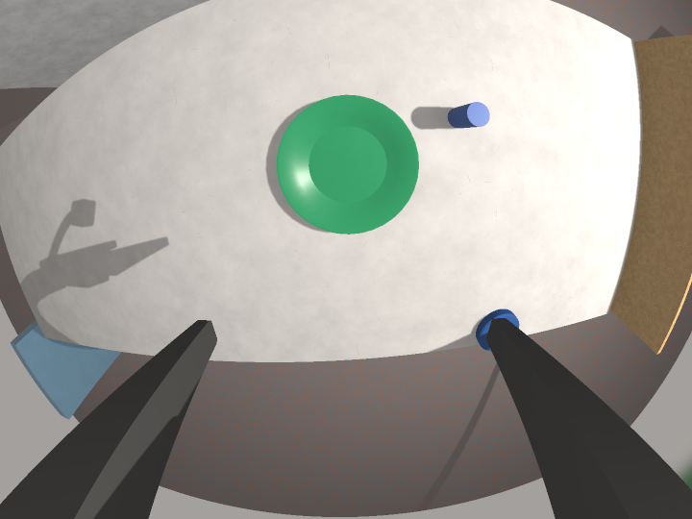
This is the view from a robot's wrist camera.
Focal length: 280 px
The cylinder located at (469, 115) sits 10.9 inches from the camera.
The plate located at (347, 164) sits 14.5 inches from the camera.
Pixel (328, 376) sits 58.9 inches from the camera.
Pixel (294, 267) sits 17.2 inches from the camera.
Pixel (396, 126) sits 13.1 inches from the camera.
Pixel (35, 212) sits 15.2 inches from the camera.
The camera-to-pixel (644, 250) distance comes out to 15.0 inches.
